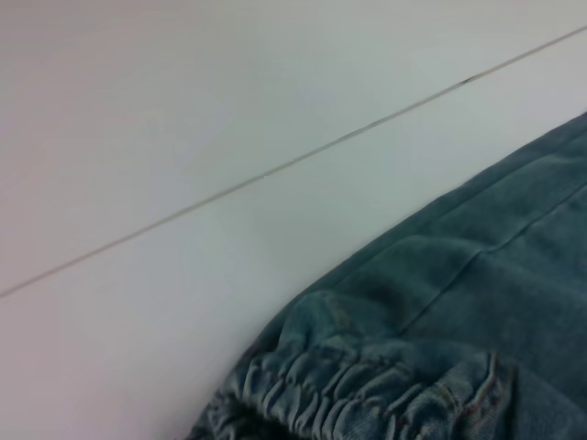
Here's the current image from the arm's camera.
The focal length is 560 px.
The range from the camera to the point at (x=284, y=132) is 445 mm.
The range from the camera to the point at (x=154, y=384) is 294 mm.
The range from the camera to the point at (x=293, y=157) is 424 mm.
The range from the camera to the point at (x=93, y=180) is 406 mm.
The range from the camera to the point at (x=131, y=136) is 441 mm.
